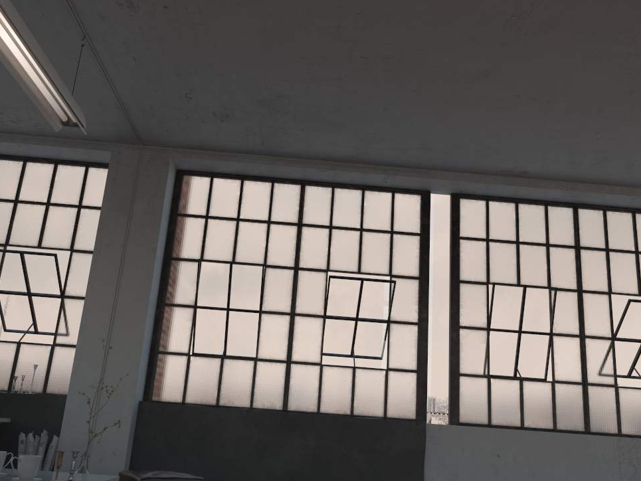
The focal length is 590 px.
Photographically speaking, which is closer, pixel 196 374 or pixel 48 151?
pixel 196 374

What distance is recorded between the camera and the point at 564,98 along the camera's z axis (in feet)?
14.5

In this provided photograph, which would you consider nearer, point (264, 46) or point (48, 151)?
point (264, 46)

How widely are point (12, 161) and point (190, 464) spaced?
3445 mm

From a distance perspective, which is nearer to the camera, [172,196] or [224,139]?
[224,139]

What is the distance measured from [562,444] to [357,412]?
1.85 metres

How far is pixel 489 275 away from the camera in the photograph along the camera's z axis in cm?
578

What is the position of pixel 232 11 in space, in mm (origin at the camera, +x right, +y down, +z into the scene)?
(-556, -1439, 3758)

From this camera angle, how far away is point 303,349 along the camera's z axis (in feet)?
18.0

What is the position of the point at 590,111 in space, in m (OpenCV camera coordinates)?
(2.08, -0.99, 4.57)

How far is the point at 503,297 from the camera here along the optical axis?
18.4ft

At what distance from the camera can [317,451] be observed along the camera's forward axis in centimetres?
505

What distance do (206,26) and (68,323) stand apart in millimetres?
3091

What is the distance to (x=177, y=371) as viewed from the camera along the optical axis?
5354 millimetres

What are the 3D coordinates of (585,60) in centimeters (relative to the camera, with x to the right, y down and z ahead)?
(177, -120, 398)

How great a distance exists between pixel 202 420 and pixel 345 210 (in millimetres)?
2408

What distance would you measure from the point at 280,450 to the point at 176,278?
187cm

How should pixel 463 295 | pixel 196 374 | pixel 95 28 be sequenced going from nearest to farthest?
1. pixel 95 28
2. pixel 196 374
3. pixel 463 295

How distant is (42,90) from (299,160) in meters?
2.59

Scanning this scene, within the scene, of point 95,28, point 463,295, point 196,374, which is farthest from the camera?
point 463,295

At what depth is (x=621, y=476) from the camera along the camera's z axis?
5.15 metres

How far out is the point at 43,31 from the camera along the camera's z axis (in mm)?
4083

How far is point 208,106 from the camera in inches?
193
